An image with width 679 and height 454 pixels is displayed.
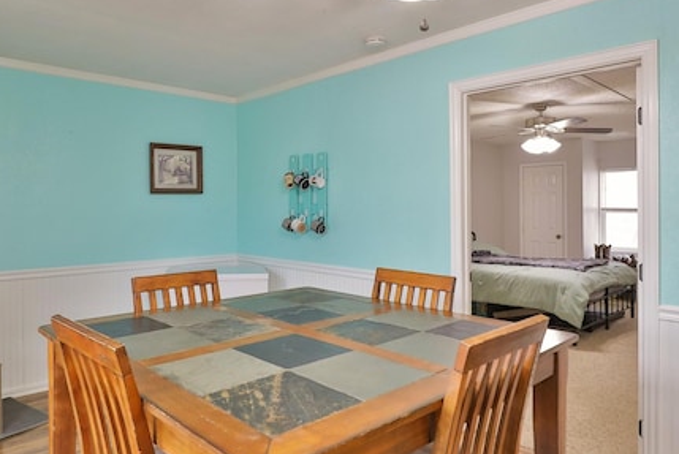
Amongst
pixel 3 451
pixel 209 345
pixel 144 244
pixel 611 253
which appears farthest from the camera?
pixel 611 253

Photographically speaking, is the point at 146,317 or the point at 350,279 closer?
the point at 146,317

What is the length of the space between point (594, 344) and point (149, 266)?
153 inches

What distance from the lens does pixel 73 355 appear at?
1.30 meters

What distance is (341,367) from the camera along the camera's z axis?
1.41 meters

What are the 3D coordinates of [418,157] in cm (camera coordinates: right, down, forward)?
(47, -42, 312)

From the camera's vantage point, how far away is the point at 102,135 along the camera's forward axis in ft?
11.6

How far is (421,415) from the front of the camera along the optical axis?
1184 mm

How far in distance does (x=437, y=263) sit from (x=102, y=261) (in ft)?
7.70

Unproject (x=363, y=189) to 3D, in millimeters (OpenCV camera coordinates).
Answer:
(151, -259, 3457)

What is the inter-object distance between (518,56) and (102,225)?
115 inches

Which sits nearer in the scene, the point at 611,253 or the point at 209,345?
the point at 209,345

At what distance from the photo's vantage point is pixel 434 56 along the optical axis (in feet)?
9.83

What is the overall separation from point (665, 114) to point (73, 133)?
3393 millimetres

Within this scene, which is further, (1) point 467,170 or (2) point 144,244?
(2) point 144,244

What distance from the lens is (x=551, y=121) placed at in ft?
17.5

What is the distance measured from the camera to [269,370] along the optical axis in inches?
53.8

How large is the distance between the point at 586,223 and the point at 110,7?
695 cm

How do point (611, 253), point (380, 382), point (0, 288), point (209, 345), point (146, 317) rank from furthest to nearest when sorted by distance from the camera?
point (611, 253)
point (0, 288)
point (146, 317)
point (209, 345)
point (380, 382)

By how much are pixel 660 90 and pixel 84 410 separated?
2.45 metres

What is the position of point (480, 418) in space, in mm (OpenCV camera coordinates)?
(339, 467, 1321)

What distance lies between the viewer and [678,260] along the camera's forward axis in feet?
7.31

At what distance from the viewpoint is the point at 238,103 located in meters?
4.38
